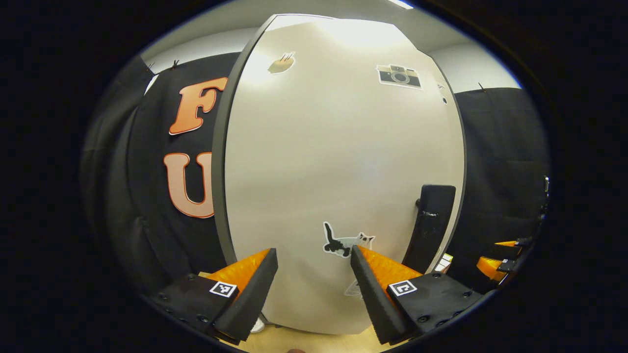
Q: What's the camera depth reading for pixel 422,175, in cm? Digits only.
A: 13.9
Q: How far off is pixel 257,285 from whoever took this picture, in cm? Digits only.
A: 7.8
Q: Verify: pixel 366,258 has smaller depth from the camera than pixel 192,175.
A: yep
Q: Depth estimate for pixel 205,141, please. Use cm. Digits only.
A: 51.7
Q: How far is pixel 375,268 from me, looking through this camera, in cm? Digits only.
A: 9.3
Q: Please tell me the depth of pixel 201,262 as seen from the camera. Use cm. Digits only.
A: 55.9
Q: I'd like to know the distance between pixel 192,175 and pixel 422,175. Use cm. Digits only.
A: 72.5
